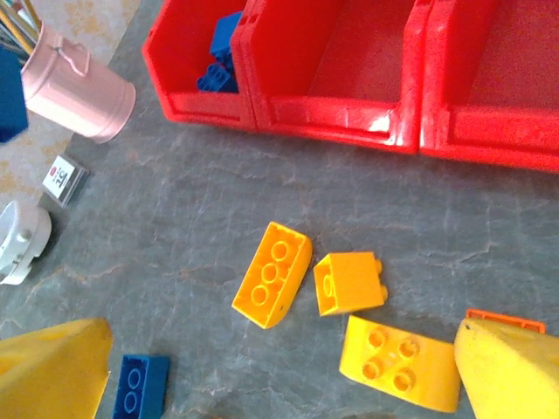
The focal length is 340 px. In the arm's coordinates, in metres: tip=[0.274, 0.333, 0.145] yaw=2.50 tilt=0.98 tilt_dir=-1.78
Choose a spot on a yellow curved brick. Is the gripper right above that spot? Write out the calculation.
Yellow curved brick: at (408, 366)
Where the gripper would land: (391, 341)
Offset right in the picture ~ 0.006 m
Offset up in the picture ~ -0.012 m
Picture right, in the arm's axes = (cos(yaw), sin(yaw)) = (cos(2.50), sin(2.50)) = (-0.801, 0.598)
Picture up, in the arm's axes = (-sin(yaw), cos(yaw)) = (-0.598, -0.801)
Move = offset right * picture right + offset up * picture up = 0.006 * (-0.801, 0.598) + (-0.012) * (-0.598, -0.801) = (0.002, 0.013) m
New position = tip + move = (0.274, 0.333) + (0.002, 0.013) = (0.276, 0.346) m
Distance to move = sqrt(0.002**2 + 0.013**2) = 0.013 m
Lined up (within 0.02 m)? 0.013 < 0.02, so yes
